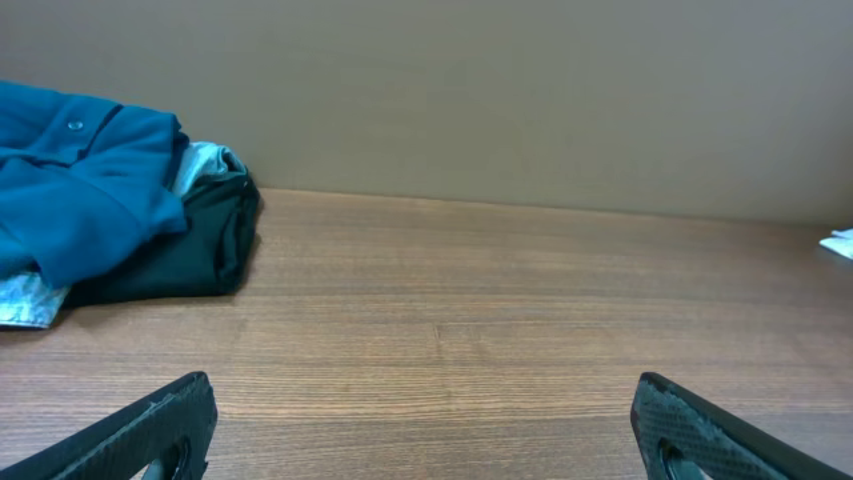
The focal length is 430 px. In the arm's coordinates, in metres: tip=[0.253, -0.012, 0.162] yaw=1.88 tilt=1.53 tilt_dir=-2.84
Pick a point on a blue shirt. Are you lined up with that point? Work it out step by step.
Blue shirt: at (80, 175)
Spot straight below the gripper: below the image
Gap right in the image ≈ -0.290 m
Gap up in the image ≈ 0.287 m
Image right, in the arm's axes = (cos(yaw), sin(yaw)) = (cos(1.88), sin(1.88)) = (-0.304, 0.953)
Image up, in the arm's axes = (-sin(yaw), cos(yaw)) = (-0.953, -0.304)
Move = gap right · image right + gap up · image up = -0.290 · (-0.304, 0.953) + 0.287 · (-0.953, -0.304) = (-0.185, -0.364) m
Goal = tip + move = (0.253, -0.012) + (-0.185, -0.364) = (0.068, -0.376) m
Length of the move = √((-0.185)² + (-0.364)²) = 0.408 m
Lined up (within 0.02 m)? 0.408 ≥ 0.02, so no
